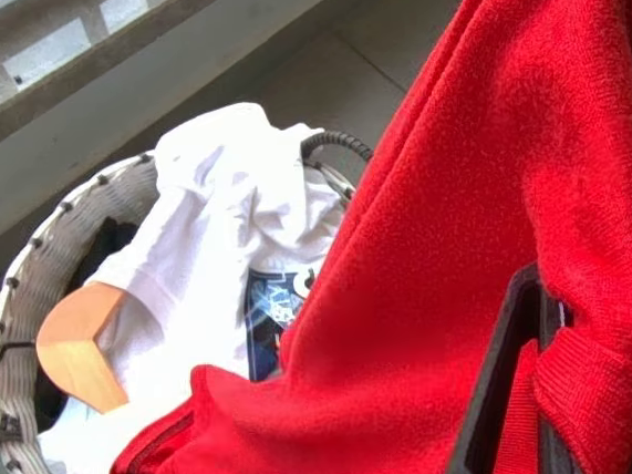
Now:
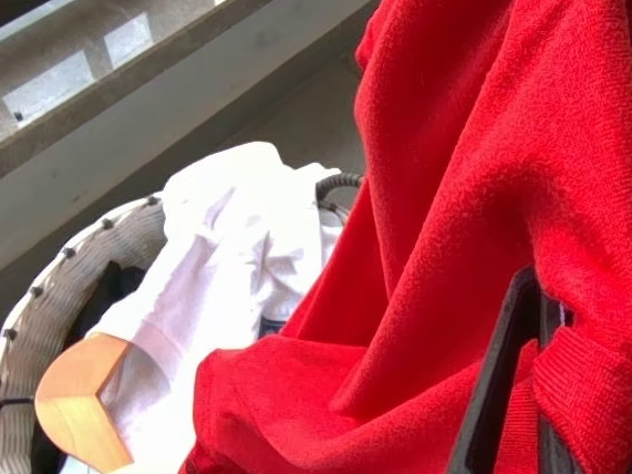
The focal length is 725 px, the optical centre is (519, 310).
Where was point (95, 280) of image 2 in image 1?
[92, 235]
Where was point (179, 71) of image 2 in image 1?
[173, 38]
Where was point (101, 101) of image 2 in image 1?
[97, 66]
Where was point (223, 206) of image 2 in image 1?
[212, 163]
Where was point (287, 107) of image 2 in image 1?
[280, 76]
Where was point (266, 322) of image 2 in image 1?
[253, 273]
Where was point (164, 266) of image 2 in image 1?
[156, 220]
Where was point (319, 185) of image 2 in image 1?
[304, 144]
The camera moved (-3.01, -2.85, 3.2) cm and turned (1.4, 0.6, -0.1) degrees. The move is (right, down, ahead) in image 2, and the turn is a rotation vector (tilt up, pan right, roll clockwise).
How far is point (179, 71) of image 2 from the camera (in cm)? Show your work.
Same point in image 1: (173, 38)
Lens distortion: small
Corrected for the turn = (173, 38) rotated by (-1.4, -0.6, 0.1) degrees = (167, 56)
Parallax in y = 56 - 71 = -15 px
Pixels from centre = 56 - 310 = -254 px
Depth = (focal length * move down - pixels from centre * move ahead) / parallax = (725 * (-2.85) - (-254) * 3.2) / (-15) = (-2066.25 - (-812.8)) / (-15) = -1253.45 / (-15) = 83.6 cm
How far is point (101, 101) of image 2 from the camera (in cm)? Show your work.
Same point in image 1: (97, 66)
Lens distortion: small
Corrected for the turn = (97, 66) rotated by (-1.4, -0.6, 0.1) degrees = (91, 83)
Parallax in y = 83 - 101 = -18 px
Pixels from centre = 83 - 310 = -227 px
Depth = (focal length * move down - pixels from centre * move ahead) / parallax = (725 * (-2.85) - (-227) * 3.2) / (-18) = (-2066.25 - (-726.4)) / (-18) = -1339.85 / (-18) = 74.4 cm
